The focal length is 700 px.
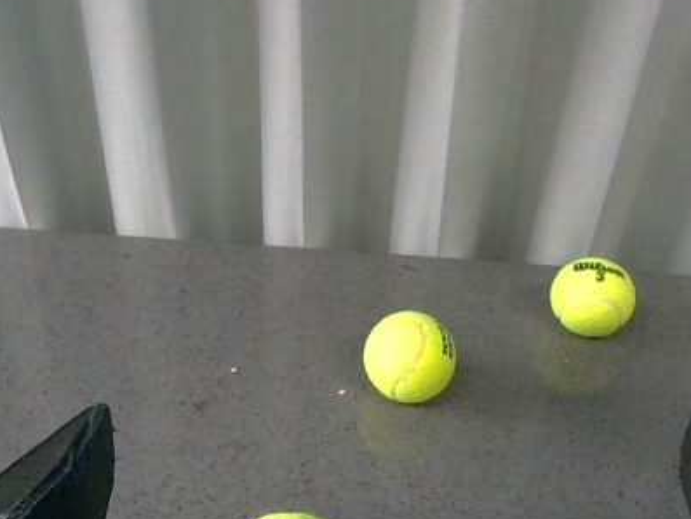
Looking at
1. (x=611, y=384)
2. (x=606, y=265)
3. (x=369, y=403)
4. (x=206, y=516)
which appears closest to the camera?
(x=206, y=516)

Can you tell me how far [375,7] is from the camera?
616 millimetres

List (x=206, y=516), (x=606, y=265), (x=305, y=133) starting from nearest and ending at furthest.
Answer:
(x=206, y=516) < (x=606, y=265) < (x=305, y=133)

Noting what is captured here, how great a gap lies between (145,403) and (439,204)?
34.4 cm

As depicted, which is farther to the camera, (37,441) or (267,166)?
(267,166)

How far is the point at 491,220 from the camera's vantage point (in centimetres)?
71.7

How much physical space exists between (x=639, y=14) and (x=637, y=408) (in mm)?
324

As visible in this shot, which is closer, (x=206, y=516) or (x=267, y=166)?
(x=206, y=516)

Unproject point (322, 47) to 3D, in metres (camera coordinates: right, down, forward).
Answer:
(-0.020, -0.185, 0.618)

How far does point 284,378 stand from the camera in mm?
531

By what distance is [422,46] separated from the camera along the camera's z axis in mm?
622

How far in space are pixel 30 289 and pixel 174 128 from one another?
0.20 m

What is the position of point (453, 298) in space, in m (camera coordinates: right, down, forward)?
(0.101, 0.037, 0.655)

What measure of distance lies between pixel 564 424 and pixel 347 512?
0.18 m

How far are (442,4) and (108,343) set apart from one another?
396 millimetres

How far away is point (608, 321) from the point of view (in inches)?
22.94

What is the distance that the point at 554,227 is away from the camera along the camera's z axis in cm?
70.3

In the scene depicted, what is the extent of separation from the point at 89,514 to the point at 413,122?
0.60m

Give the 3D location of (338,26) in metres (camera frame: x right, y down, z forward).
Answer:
(-0.006, -0.203, 0.616)

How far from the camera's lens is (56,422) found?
473 millimetres

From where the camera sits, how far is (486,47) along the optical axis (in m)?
0.61

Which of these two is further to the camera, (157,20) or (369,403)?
(157,20)

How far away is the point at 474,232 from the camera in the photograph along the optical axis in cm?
71.8
